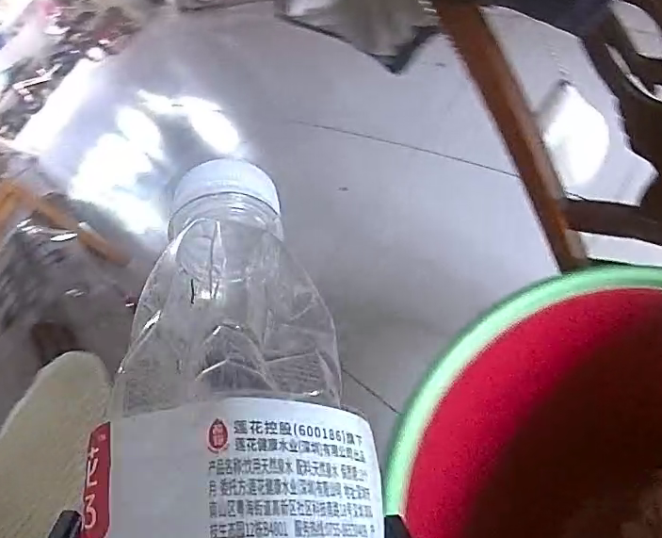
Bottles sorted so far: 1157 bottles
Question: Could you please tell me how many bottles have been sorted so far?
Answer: So far, 1157 bottles have been sorted.

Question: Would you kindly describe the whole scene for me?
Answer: A clear plastic bottle with a white cap and a printed label is held up close to the camera above a pale tiled floor. To the right is a round container with a red inside and a light green rim, with dark brown wooden furniture behind it. Shiny clear plastic and other clutter lie on the left.

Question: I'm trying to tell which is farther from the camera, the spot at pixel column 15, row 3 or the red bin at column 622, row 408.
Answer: spot at pixel column 15, row 3

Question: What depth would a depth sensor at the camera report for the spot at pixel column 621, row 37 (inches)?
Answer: 14.7

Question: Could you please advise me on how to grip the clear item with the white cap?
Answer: Hold it gently around the body, since the thin plastic can crumple if squeezed hard.

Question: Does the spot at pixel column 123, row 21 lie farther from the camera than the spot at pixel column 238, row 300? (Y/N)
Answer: Y.

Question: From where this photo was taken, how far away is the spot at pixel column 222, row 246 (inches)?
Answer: 5.6

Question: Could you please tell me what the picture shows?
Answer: The picture shows a clear plastic bottle close to the camera, beside a red container with a green rim on a pale tiled floor.

